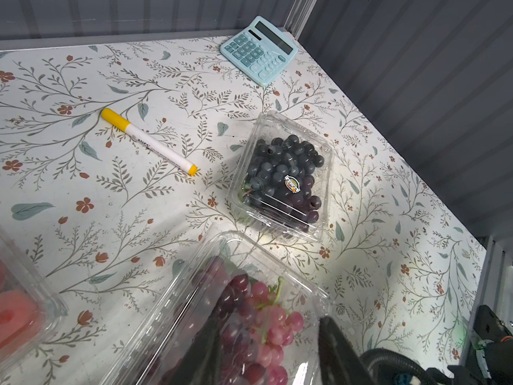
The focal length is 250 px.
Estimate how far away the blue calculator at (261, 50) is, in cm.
52.2
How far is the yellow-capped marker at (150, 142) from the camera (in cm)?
31.9
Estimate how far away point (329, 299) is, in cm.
34.3
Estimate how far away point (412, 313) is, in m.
0.39
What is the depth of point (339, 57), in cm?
68.8
